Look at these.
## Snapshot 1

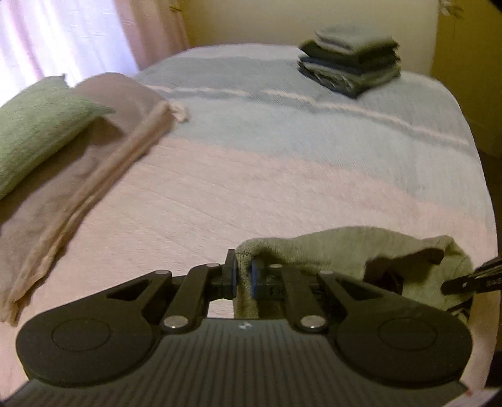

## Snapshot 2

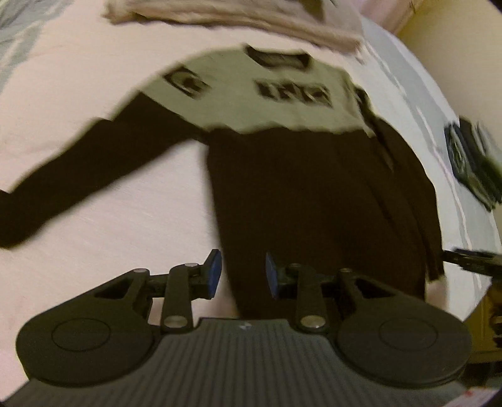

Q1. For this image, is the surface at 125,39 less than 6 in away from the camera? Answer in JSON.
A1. {"estimate": false}

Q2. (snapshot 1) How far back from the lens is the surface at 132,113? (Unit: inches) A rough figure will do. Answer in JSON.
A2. {"estimate_in": 19}

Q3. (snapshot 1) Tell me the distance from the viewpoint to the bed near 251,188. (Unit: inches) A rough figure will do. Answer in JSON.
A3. {"estimate_in": 14}

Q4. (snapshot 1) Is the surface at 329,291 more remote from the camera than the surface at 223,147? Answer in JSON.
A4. {"estimate": false}

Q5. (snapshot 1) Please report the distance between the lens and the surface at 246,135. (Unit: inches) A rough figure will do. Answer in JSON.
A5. {"estimate_in": 18}

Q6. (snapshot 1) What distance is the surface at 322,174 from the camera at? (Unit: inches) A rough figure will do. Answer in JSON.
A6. {"estimate_in": 14}

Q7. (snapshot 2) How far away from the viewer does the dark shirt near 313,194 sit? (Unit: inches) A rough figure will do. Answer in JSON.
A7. {"estimate_in": 13}

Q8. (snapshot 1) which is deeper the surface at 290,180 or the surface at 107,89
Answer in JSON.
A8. {"estimate": "surface at 107,89"}

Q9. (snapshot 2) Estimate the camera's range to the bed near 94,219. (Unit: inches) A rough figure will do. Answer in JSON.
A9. {"estimate_in": 9}

